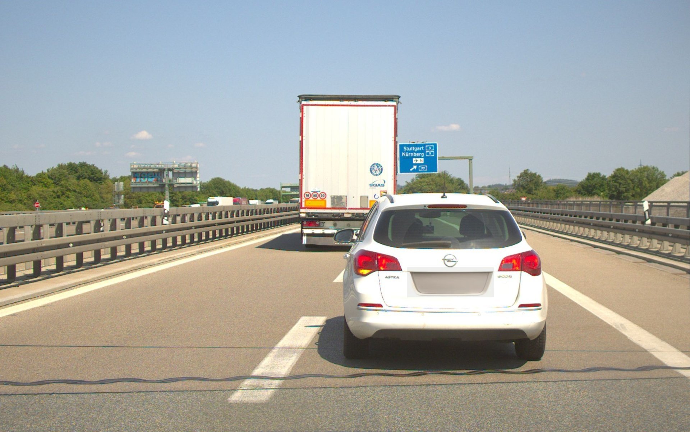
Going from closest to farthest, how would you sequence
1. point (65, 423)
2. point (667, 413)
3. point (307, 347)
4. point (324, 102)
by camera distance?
point (65, 423)
point (667, 413)
point (307, 347)
point (324, 102)

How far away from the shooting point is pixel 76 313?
15.0 meters

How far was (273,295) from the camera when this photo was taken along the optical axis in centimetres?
1801

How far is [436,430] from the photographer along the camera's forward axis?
7.73m

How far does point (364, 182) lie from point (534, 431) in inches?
935

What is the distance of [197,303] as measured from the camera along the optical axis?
16.5m

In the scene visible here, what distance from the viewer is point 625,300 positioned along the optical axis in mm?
17244

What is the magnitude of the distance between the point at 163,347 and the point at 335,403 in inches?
129

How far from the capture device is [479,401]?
8959 mm

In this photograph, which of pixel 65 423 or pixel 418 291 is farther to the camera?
pixel 418 291

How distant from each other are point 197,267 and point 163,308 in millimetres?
8535

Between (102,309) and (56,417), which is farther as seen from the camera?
(102,309)

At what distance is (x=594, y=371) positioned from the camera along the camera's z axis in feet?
33.9

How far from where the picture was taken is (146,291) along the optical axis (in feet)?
60.4

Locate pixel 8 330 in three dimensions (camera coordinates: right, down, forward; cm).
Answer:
(-362, 128, 1336)

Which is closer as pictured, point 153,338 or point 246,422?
point 246,422

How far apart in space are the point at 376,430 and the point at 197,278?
13627 mm

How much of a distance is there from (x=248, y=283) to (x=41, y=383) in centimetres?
1063

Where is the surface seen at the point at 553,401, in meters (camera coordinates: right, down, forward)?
(1.53, 1.36, 8.89)

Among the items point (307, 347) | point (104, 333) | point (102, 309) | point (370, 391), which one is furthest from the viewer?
point (102, 309)

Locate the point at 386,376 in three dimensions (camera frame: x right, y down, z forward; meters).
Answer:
(0.35, 1.32, 9.93)

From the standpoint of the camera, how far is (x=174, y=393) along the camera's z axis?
30.1 feet

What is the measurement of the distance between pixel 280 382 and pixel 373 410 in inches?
55.7
